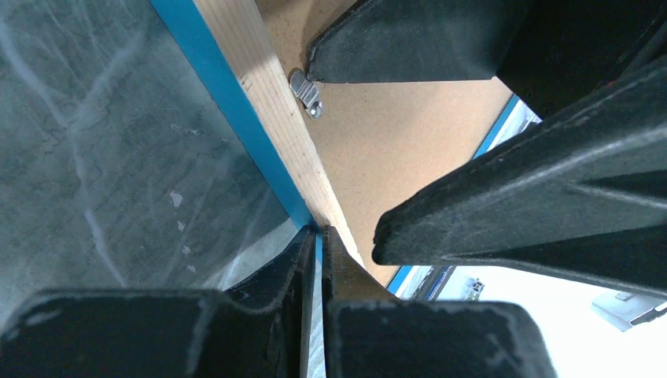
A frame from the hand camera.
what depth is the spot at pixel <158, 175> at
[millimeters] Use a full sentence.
The z-distance from the camera to the spot at pixel <158, 175> is 100mm.
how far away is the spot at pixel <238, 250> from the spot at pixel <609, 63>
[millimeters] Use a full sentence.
A string stretched from the spot at pixel <609, 63> to the spot at pixel <238, 250> would measure 142mm.
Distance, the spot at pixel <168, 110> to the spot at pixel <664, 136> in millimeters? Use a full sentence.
In the real scene, the spot at pixel <168, 110> and the spot at pixel <664, 136> are separated by 107mm, point to point.
